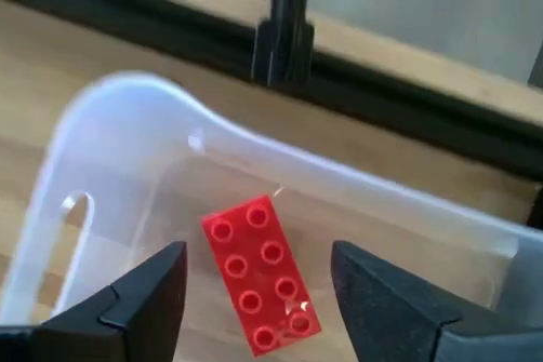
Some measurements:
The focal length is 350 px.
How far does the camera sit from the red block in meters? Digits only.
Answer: 0.150
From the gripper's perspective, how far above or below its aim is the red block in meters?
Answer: down by 0.028
